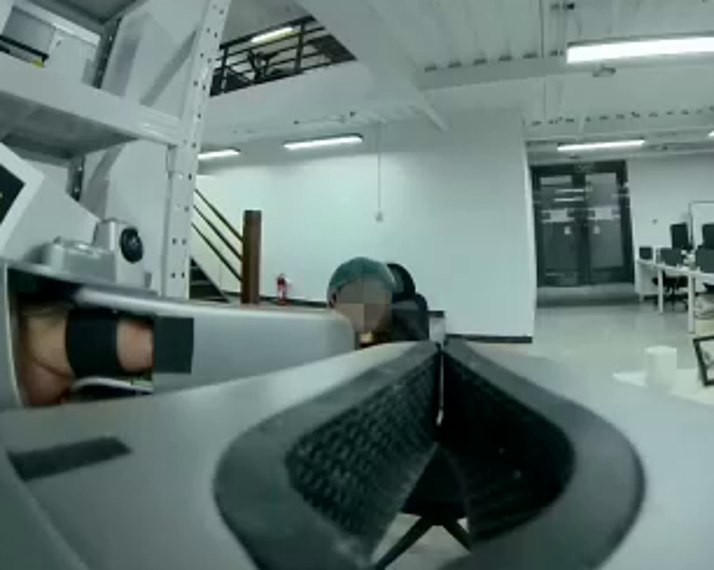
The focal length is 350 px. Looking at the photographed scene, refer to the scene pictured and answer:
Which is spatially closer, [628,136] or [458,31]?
[458,31]

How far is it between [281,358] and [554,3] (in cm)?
273.1

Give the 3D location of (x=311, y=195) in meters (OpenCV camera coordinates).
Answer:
(-0.686, -1.263, 5.090)

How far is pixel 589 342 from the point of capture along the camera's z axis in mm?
3615

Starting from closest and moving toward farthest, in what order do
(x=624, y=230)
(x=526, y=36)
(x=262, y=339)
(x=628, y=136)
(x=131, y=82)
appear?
(x=262, y=339) → (x=131, y=82) → (x=526, y=36) → (x=628, y=136) → (x=624, y=230)

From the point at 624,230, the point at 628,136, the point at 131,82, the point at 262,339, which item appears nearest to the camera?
the point at 262,339

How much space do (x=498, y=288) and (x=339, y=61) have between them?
10.653ft

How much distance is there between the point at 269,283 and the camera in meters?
5.58

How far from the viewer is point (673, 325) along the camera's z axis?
3.44 metres

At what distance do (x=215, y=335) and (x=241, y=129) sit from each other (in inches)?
214.10

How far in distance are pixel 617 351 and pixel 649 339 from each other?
0.54 meters

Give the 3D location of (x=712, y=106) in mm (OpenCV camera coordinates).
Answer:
(4502, -1992, 2633)

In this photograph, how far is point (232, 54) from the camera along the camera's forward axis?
429.6 cm

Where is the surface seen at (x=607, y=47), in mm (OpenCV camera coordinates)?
(1532, -1412, 1474)

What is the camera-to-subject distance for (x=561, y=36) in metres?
1.98

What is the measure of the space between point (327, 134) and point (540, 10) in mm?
3471

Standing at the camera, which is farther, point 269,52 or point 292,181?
point 292,181

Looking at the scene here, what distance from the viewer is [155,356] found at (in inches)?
4.77

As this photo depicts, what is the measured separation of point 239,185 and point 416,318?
16.536 ft

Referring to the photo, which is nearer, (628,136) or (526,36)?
(526,36)

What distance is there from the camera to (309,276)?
5250 mm

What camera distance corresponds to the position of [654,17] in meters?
1.46

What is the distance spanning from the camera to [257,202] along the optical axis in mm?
5538
